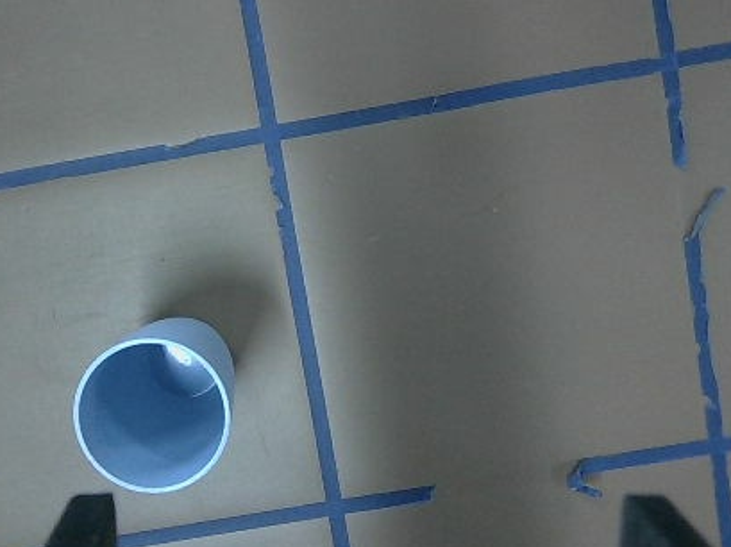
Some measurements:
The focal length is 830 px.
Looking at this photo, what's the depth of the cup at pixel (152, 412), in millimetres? Its depth is about 490 millimetres.
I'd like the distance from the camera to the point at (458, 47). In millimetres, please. Roughly 494 millimetres from the viewpoint.
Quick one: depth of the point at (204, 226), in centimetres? The camera is 50.4 centimetres from the point at (204, 226).
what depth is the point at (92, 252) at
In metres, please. Its depth is about 0.503 metres.
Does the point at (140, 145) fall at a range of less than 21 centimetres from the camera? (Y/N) N
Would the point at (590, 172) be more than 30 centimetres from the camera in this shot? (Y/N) Y
